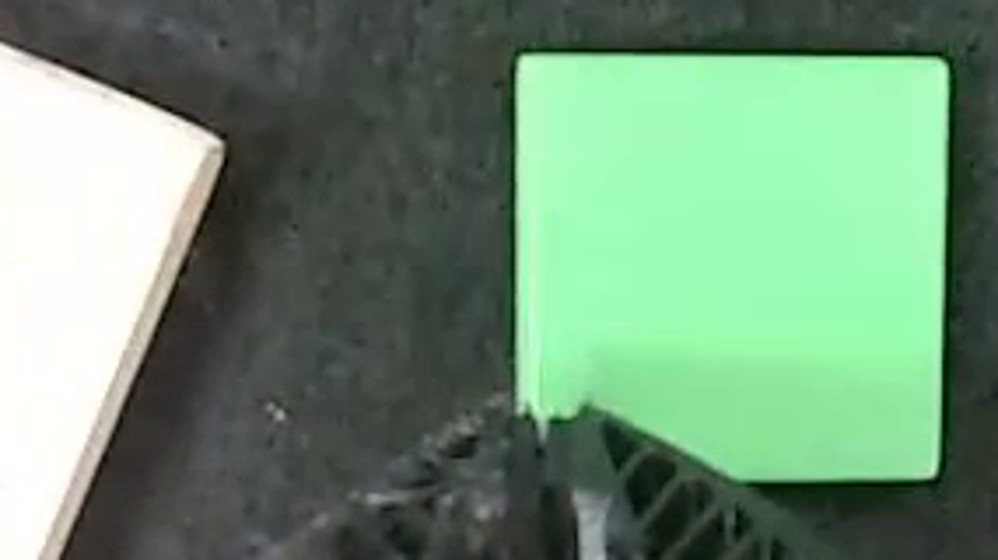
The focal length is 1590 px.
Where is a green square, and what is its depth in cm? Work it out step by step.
Position in the image: (733, 215)
Opposite edges: (518, 265), (942, 270)
Apparent size = sqrt((942 - 518)**2 + (270 - 265)**2) = 424 px
Actual size ~ 3.6 cm
Distance = focal length * actual size / apparent size = 1590 * 3.6 / 424 = 13.5 cm
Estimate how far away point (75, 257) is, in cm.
13.3
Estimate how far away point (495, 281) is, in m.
0.14
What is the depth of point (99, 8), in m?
0.14
